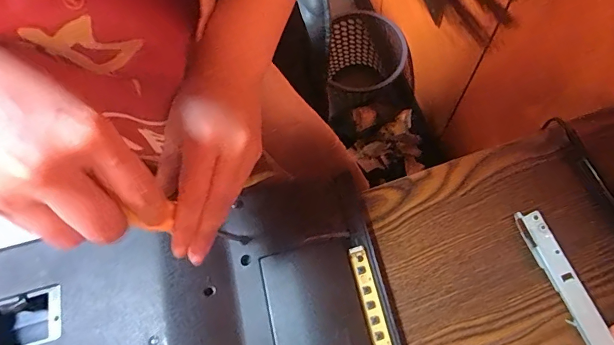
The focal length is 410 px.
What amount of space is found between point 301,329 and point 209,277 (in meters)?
0.085

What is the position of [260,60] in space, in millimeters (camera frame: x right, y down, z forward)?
(-34, -85, 312)

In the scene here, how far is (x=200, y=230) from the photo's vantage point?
0.272m

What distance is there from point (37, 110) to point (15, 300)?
0.820ft

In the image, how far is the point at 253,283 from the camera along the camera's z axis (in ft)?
1.167

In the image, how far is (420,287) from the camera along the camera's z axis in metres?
0.377

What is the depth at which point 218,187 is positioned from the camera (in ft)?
0.890

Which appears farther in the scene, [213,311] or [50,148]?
[213,311]

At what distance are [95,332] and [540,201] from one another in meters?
0.393

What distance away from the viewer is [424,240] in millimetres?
391

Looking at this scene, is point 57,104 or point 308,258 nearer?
point 57,104

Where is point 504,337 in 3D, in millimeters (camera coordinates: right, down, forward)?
(175, 145, 352)

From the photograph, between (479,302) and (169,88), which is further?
(479,302)

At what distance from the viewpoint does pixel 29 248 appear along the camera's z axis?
369 millimetres

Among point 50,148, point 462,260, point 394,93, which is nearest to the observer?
point 50,148

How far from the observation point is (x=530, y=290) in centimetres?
35.7

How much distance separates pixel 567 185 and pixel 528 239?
6.7cm

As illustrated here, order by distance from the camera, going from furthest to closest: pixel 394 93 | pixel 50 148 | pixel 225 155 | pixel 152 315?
pixel 394 93 → pixel 152 315 → pixel 225 155 → pixel 50 148

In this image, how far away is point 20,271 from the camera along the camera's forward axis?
0.365 m

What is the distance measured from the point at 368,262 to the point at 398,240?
0.041 m

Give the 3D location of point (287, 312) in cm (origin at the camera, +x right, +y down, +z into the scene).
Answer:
(-1.4, 11.3, 34.7)

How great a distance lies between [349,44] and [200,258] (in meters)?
1.028

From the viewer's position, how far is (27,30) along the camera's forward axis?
0.192 m
